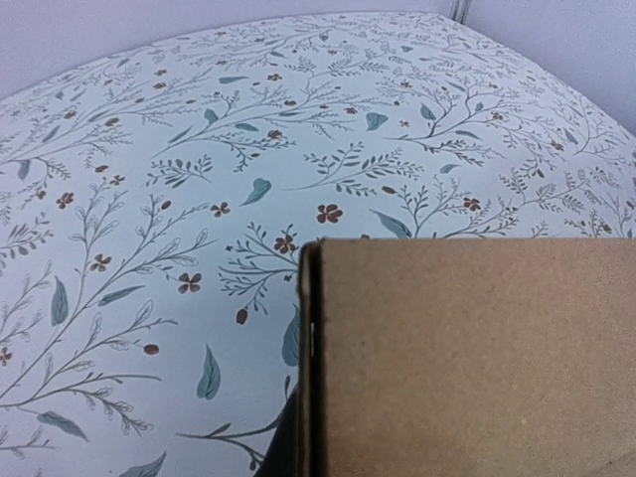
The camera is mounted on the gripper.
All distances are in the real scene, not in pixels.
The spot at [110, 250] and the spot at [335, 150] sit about 173 mm from each other.
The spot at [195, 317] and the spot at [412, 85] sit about 318 mm from each other.
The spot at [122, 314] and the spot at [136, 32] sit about 453 mm from each other.
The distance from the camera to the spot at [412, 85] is 338 mm.
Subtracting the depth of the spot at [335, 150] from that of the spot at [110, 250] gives -68 mm.
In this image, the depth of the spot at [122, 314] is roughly 158 mm.
